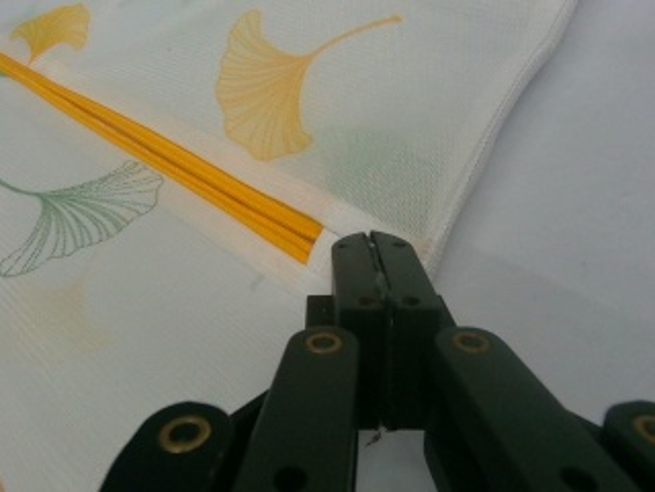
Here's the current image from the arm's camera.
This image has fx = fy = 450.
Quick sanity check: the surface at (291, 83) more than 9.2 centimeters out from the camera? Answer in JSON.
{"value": true}
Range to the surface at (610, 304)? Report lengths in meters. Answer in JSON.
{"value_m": 0.092}
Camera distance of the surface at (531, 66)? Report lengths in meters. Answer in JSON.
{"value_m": 0.111}
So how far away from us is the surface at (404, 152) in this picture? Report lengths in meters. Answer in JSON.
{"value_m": 0.104}
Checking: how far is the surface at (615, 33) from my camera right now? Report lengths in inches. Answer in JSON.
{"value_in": 4.4}
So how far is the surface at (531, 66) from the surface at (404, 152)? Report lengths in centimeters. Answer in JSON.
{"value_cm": 4.2}
